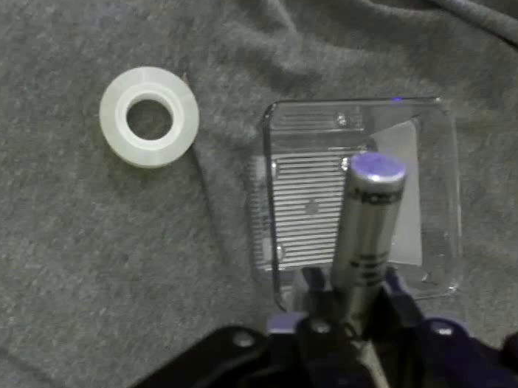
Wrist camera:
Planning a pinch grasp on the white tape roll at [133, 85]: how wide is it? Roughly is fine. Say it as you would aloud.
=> Five centimetres.
